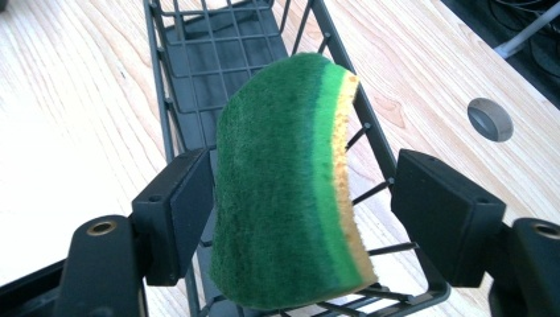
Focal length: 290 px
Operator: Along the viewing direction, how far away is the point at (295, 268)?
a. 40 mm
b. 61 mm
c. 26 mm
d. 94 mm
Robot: d. 94 mm
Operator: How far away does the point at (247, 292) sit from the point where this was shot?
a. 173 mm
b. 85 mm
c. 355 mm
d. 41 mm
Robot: b. 85 mm
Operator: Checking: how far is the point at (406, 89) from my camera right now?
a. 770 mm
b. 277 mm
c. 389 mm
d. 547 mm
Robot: b. 277 mm
